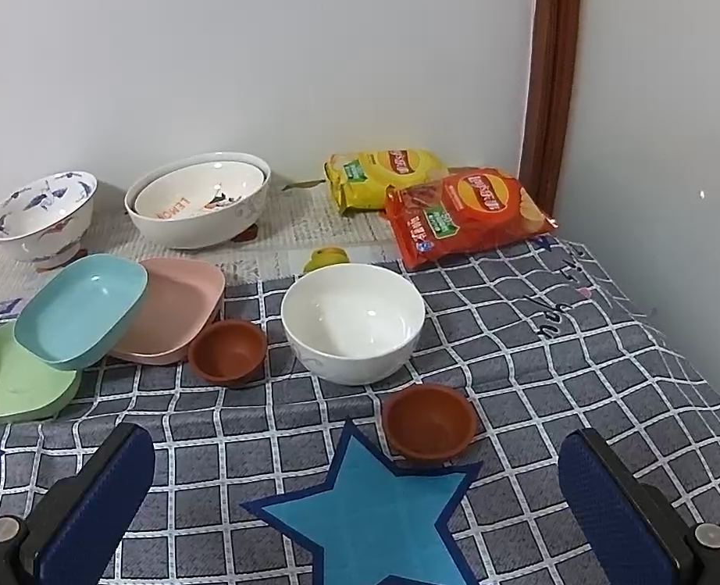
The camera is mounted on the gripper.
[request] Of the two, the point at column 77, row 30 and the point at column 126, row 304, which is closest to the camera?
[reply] point at column 126, row 304
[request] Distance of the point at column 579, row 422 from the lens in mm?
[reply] 370
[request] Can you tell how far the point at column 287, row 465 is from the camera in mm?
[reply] 351
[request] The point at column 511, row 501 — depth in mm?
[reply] 318
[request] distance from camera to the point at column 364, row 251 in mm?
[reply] 567
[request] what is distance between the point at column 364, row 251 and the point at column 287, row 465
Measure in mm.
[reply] 288
